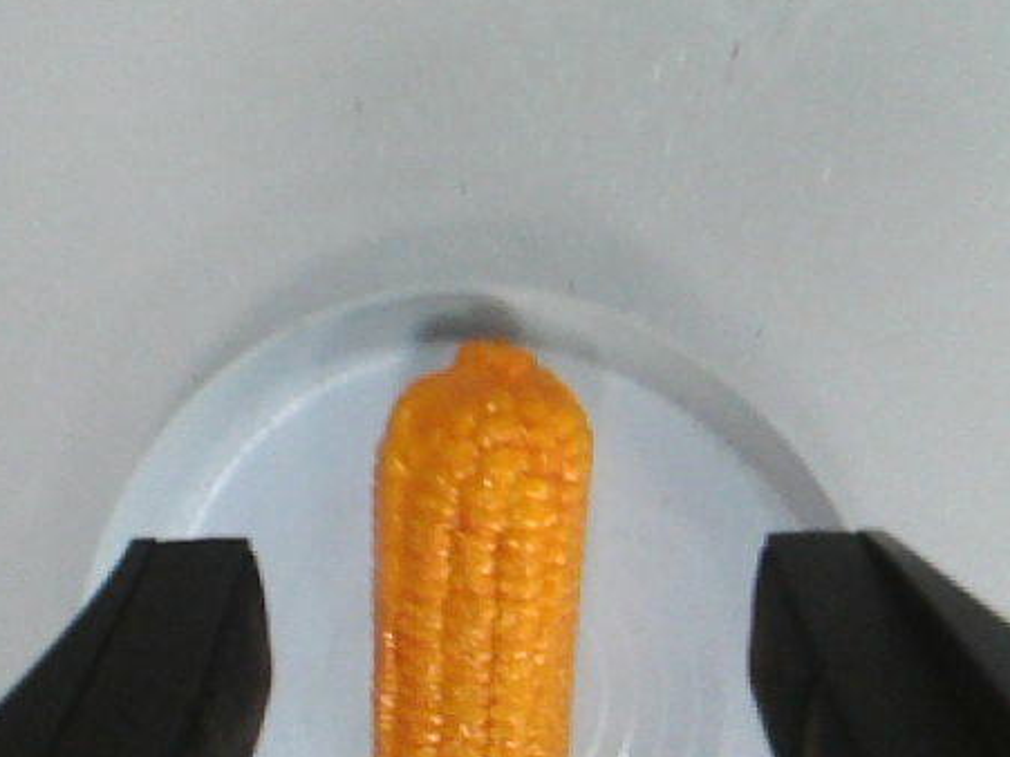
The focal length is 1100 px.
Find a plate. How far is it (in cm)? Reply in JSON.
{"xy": [263, 460], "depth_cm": 26.4}
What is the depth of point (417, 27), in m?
0.268
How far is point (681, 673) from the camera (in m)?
0.258
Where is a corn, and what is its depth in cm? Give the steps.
Position in the image: (482, 480)
Edges: (377, 612), (576, 612)
Size in the image = 576 - 377 = 199 px
Physical size: about 4.1 cm
Depth = focal length * physical size / size in the image = 1100 * 4.1 / 199 = 22.7 cm
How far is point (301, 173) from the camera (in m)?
0.272
